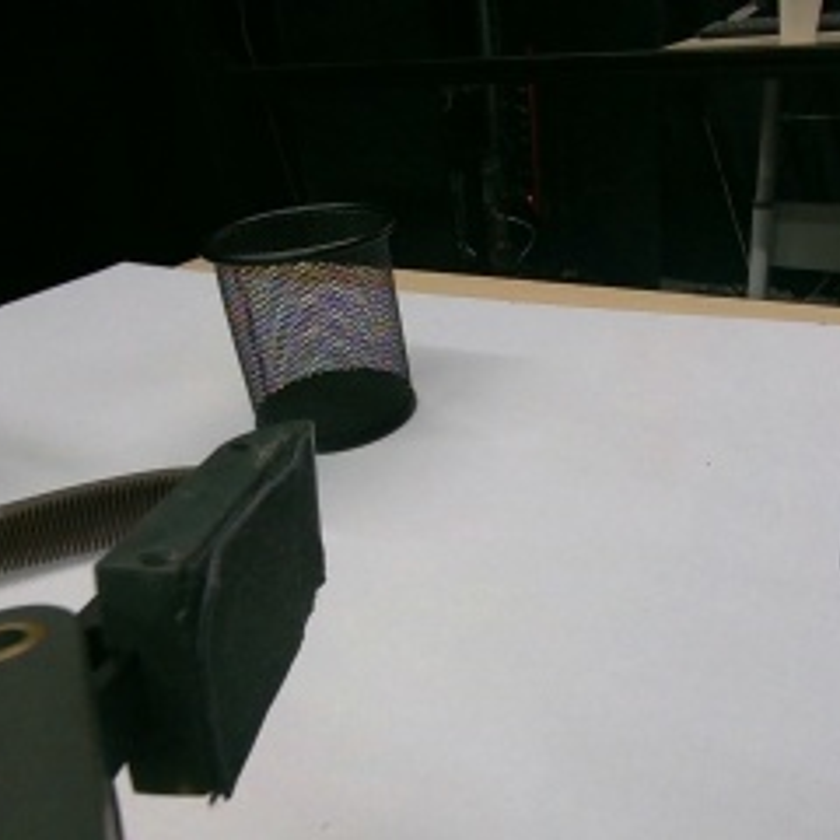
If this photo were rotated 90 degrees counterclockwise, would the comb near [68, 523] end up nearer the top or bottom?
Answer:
bottom
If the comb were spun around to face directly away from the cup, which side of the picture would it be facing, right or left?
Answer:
left
